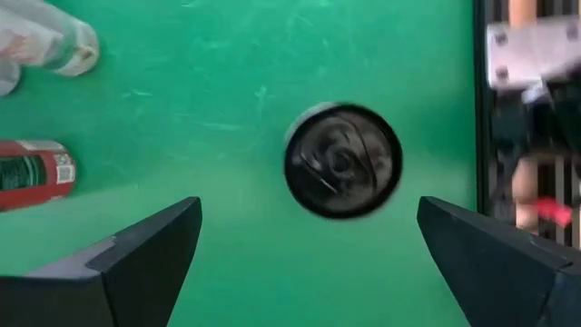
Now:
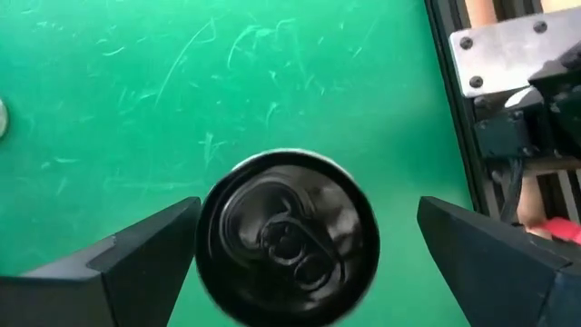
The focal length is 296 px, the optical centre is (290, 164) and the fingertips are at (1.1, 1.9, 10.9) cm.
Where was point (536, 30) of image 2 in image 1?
[568, 36]
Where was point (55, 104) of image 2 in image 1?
[138, 44]
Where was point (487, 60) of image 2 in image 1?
[518, 58]
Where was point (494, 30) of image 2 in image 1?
[529, 32]
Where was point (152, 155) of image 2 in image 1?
[215, 99]
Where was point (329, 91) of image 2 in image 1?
[372, 65]
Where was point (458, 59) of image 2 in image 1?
[491, 53]
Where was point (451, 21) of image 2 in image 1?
[492, 10]
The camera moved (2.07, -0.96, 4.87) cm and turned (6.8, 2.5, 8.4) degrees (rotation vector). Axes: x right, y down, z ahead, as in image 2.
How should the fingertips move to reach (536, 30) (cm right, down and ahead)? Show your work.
Match in image 1: (568, 36)
Lens distortion: small, but the parallax is too slight for a reliable depth
Estimated depth: about 21.2 cm
Right of the camera: about 17.9 cm
Down from the camera: about -9.7 cm
Offset = (right, down, depth) - fingertips = (17.9, -9.7, 21.2) - (1.1, 1.9, 10.9) = (16.8, -11.6, 10.3) cm
Between the fingers? no
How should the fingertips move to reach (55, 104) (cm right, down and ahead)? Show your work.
Match in image 1: (138, 44)
Lens distortion: small
With the camera's turn undone = (138, 44) rotated by (-6.8, -2.5, -8.4) degrees = (114, 104)
Disparity in x = 114 - 55 = 59 px
Pixels from centre = 114 - 290 = -176 px
Depth = (focal length * move right - pixels from centre * move ahead) / disparity = (296 * 2.07 - (-176) * 4.87) / 59 = (612.72 - (-857.12)) / 59 = 1469.84 / 59 = 24.9 cm
Right of the camera: about -20.0 cm
Down from the camera: about -5.1 cm
Offset = (right, down, depth) - fingertips = (-20.0, -5.1, 24.9) - (1.1, 1.9, 10.9) = (-21.1, -7.0, 14.0) cm
Between the fingers? no
